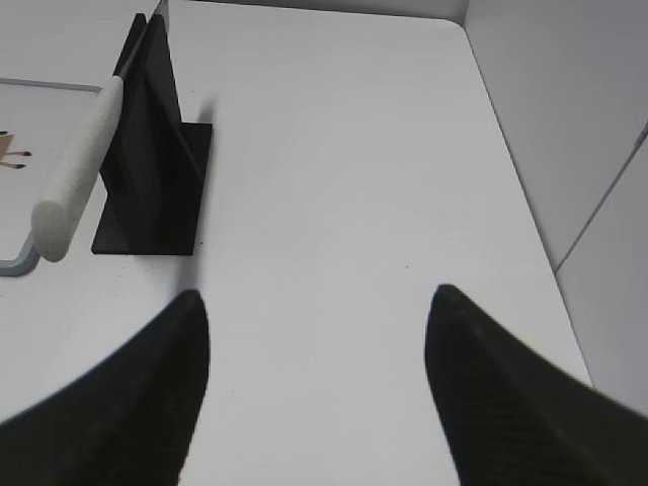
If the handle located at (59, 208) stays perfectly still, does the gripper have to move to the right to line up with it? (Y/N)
N
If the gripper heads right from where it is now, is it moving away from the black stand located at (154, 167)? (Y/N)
Y
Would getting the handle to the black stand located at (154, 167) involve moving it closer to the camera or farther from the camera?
farther
